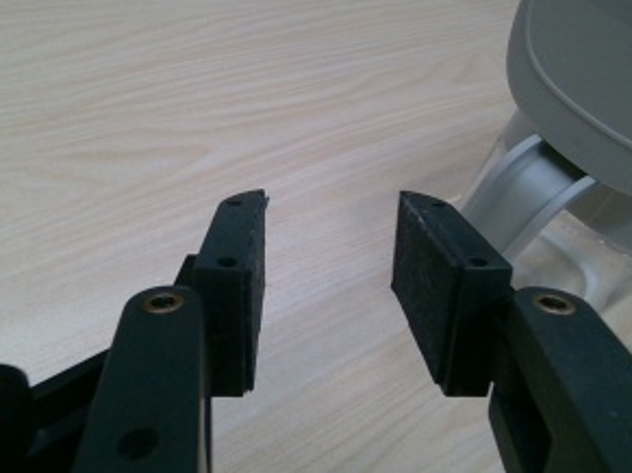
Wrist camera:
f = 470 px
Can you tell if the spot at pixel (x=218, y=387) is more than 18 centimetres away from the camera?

Nope

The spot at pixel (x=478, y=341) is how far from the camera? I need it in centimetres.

That's 9 centimetres.

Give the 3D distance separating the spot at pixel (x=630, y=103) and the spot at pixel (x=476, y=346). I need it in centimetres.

Somewhere around 8 centimetres.

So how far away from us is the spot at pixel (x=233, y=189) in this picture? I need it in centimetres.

I'd say 23 centimetres.

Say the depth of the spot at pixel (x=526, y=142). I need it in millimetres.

145 millimetres or so.

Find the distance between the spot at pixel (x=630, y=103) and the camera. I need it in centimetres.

The depth is 12 centimetres.

